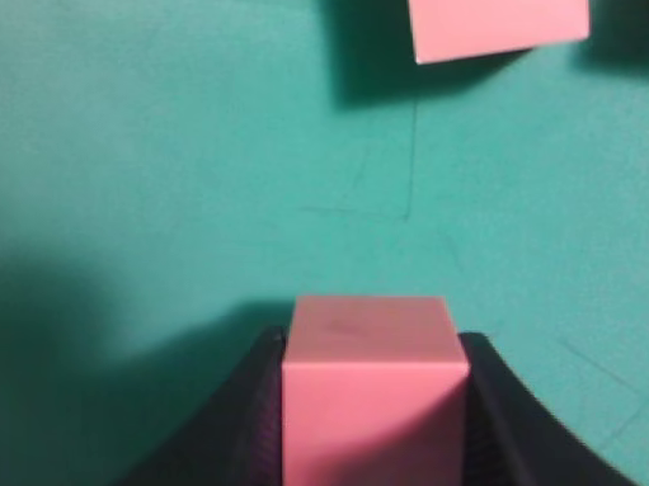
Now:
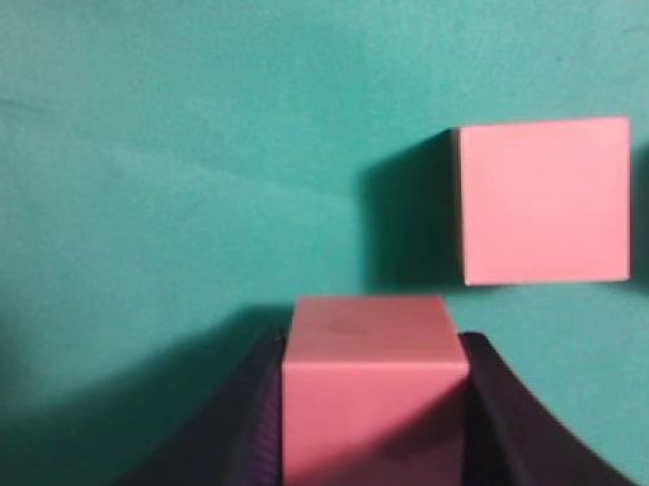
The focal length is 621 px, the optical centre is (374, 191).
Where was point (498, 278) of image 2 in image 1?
[450, 53]
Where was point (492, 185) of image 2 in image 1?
out of view
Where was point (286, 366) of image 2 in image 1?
on the gripper
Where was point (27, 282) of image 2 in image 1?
[10, 128]
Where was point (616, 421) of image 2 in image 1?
[603, 215]
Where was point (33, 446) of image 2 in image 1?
[45, 285]
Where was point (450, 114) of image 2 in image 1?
out of view
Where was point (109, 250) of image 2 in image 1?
[80, 89]
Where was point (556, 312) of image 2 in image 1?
[534, 107]
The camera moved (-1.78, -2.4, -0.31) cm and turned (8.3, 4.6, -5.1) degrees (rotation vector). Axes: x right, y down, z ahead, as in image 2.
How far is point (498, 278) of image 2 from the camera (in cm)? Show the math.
In image 1: (450, 53)
Lens distortion: small
With the camera's turn undone = (450, 53) rotated by (-8.3, -4.6, 5.1) degrees = (406, 151)
Parallax in y = 151 − 278 = -127 px
Pixels from centre = 151 − 191 = -40 px
Depth = (focal length × move down − pixels from centre × move ahead) / parallax = (621 × (-2.4) − (-40) × (-0.31)) / (-127) = (-1490.4 − 12.4) / (-127) = -1502.8 / (-127) = 11.8 cm
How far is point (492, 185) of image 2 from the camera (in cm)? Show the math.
In image 1: out of view, so can't triangulate
Estimated depth ≈ 11.4 cm
